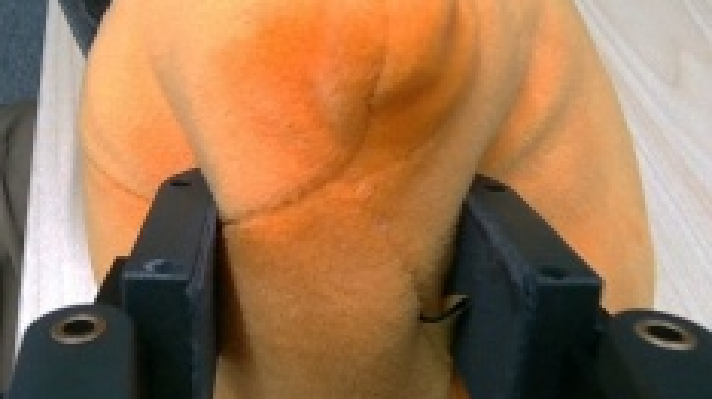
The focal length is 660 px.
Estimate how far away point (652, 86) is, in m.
0.25
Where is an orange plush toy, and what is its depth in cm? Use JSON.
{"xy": [342, 56], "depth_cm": 7.8}
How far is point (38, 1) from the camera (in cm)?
127.8
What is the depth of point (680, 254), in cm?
20.6
